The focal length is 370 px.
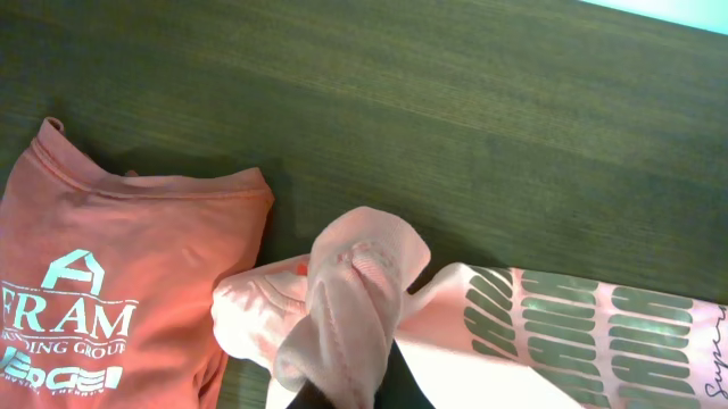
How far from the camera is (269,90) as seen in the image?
327 mm

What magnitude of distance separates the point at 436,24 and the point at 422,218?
0.18 m

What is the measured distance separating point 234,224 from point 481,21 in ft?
0.93

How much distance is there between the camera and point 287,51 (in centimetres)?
33.3

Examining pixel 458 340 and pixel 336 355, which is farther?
pixel 458 340

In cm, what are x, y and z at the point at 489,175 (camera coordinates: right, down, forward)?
(10.8, -2.6, 31.9)

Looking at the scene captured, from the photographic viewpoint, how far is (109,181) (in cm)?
27.6

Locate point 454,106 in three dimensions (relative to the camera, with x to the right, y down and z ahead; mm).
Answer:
(80, -88, 328)

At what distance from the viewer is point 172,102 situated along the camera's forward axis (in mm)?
324

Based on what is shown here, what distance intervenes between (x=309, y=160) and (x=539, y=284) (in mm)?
218

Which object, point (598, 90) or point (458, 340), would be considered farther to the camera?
point (598, 90)

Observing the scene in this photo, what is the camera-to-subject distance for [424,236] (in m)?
0.31

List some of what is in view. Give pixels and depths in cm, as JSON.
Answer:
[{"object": "FRAM shirt", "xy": [91, 297], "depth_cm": 25.5}]

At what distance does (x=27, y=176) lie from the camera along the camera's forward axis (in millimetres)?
268

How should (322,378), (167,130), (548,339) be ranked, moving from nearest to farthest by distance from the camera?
(322,378) < (548,339) < (167,130)

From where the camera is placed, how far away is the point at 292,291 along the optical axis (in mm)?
246

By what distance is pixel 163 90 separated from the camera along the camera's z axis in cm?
32.5

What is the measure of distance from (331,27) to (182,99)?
148 mm
